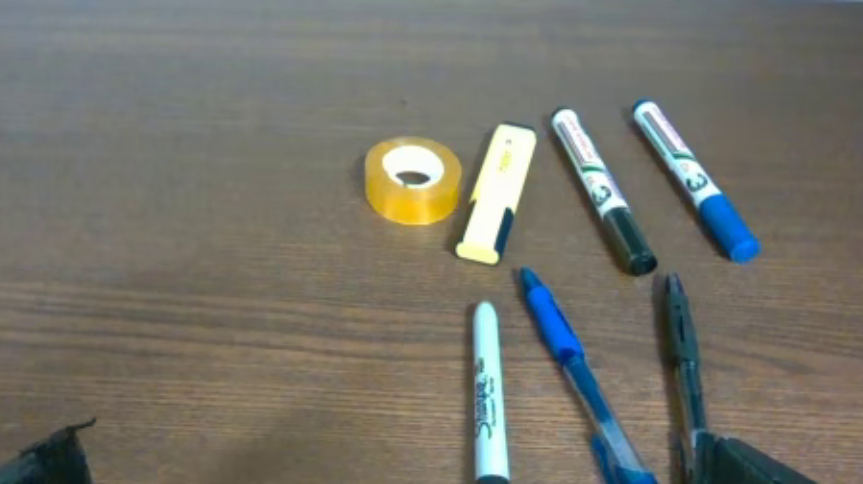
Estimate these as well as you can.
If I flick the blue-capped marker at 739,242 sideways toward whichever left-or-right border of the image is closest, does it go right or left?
Right.

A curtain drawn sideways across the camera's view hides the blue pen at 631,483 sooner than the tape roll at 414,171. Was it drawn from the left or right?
Right.

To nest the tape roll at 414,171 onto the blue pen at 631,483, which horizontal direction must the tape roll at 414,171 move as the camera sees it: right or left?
Right.

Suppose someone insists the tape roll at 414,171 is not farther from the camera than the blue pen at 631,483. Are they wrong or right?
Wrong.

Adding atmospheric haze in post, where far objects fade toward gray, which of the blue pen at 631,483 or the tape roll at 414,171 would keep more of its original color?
The blue pen.

